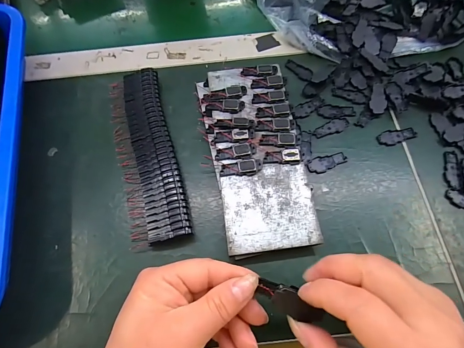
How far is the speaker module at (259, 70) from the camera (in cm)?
31.0
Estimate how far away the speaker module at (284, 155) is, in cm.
26.7
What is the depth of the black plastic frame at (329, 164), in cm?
28.2
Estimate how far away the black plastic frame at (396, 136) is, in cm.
29.1
